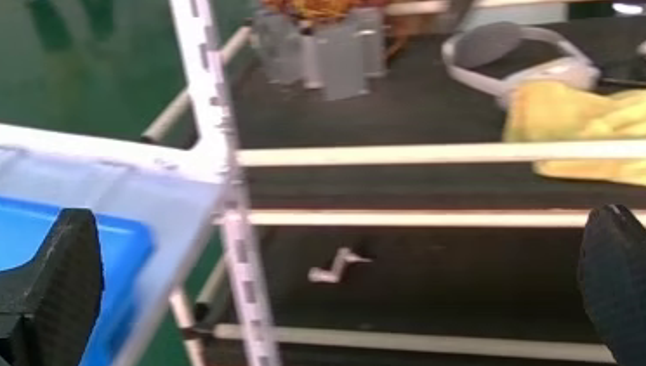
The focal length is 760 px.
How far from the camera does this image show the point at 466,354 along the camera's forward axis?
1.38 metres

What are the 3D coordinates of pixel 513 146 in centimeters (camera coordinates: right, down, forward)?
(28.6, -5.5, 115.3)

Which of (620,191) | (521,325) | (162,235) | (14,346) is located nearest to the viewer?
(14,346)

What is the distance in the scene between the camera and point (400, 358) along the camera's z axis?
1403mm

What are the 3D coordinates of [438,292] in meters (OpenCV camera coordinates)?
(0.235, 0.225, 1.557)

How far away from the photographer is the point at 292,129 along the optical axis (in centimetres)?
142.8

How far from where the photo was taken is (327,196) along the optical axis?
1227mm

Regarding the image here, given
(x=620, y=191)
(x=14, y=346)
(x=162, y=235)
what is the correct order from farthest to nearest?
(x=620, y=191), (x=162, y=235), (x=14, y=346)

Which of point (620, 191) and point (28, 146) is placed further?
point (620, 191)

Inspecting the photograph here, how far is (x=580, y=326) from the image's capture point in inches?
56.13

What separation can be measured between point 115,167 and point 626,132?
813 millimetres

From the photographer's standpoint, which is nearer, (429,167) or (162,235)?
(162,235)

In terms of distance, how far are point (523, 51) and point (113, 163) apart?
0.95 meters

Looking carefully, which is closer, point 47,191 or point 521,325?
point 47,191

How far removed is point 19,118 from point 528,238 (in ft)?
9.55

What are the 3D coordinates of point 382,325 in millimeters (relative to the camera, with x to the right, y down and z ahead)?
(117, 283, 1501)

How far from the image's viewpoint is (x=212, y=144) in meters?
0.67

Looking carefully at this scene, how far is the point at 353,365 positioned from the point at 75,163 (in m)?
0.84

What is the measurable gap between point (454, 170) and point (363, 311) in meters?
0.46

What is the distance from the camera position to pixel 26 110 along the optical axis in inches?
150.76

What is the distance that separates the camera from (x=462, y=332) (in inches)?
57.23

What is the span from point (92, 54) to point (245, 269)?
395.4 cm

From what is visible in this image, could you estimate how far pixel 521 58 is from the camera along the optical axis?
4.600 feet
